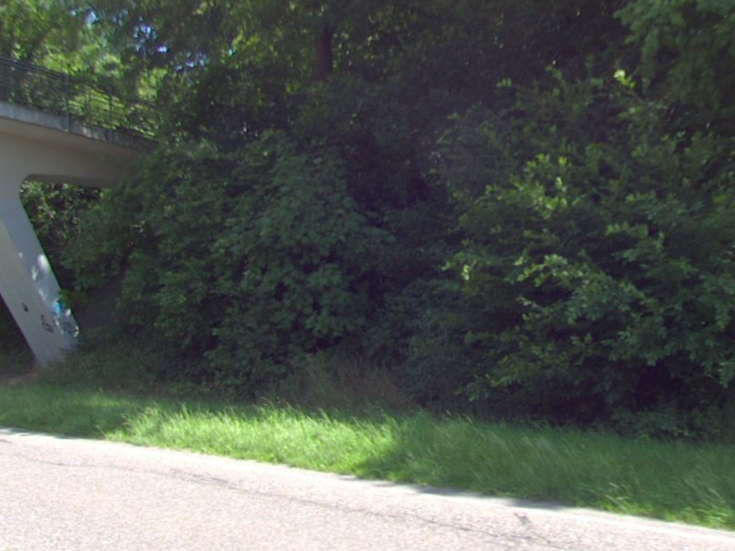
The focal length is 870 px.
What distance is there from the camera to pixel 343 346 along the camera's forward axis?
1689 centimetres

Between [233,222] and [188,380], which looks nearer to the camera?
[233,222]

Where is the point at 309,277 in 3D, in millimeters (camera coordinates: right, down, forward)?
(-994, 33, 14923)

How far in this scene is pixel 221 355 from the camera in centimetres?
1584

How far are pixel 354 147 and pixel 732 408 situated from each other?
1070 cm

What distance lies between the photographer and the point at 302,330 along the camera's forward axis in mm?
16131

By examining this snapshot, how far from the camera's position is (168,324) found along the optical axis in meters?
16.2

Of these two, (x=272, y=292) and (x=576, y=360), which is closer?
(x=576, y=360)

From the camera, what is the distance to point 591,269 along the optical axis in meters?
10.6

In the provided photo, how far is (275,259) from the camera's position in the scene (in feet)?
49.4

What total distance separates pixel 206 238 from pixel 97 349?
6098mm

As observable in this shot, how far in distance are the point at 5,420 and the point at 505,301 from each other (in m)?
7.45

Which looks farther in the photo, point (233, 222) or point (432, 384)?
point (233, 222)

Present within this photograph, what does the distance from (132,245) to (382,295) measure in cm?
598

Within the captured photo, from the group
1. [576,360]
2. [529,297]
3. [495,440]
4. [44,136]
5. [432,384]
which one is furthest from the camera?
[44,136]

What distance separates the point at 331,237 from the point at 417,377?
9.46 feet

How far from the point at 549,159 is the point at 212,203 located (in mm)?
7088

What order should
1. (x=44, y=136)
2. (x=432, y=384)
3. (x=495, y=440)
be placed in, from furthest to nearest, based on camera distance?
(x=44, y=136), (x=432, y=384), (x=495, y=440)

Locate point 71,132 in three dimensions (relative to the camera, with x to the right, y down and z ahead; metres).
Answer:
(-6.74, -3.15, 20.11)

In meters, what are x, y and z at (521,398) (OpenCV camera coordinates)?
(1.95, 1.53, 10.96)

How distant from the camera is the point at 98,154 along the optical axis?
21965 mm

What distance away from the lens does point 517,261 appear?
1126 cm

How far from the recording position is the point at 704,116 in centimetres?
1166
